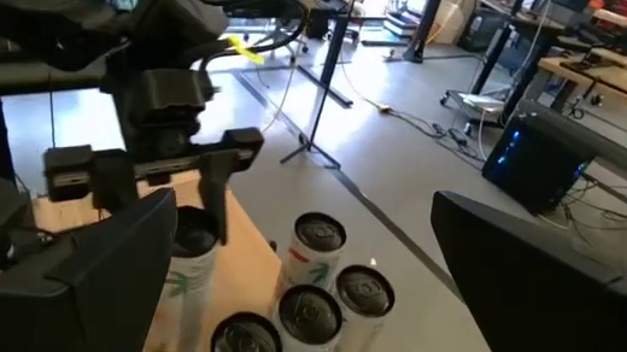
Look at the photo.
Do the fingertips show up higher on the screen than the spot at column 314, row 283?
Yes.
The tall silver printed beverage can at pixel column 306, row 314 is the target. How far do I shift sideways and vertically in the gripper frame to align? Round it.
Shift 1 centimetre right and 19 centimetres down.
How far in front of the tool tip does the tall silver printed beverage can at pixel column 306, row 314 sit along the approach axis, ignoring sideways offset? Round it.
That'd be 15 centimetres.
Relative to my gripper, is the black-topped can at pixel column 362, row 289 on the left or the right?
I'd say right.
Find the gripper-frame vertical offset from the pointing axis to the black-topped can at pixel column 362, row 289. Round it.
Shift 19 centimetres down.
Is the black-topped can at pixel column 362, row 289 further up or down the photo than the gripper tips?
In the photo, the black-topped can at pixel column 362, row 289 appears further down.
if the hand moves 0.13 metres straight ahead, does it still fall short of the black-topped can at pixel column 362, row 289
yes
